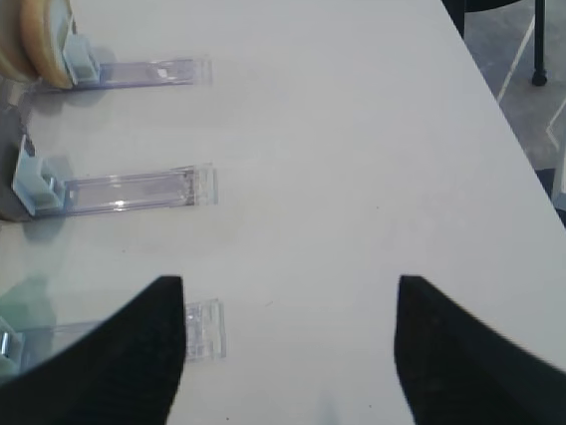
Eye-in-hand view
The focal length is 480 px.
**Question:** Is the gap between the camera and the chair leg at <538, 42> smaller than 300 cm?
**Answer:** yep

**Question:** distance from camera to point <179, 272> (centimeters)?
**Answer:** Somewhere near 35.6 cm.

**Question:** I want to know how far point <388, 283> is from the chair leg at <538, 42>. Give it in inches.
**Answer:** Just about 61.0 in.

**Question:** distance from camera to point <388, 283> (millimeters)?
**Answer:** I'd say 351 mm.

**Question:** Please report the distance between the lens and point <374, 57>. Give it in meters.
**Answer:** 0.510 m from the camera.

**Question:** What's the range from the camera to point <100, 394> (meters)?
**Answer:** 0.072 m from the camera.

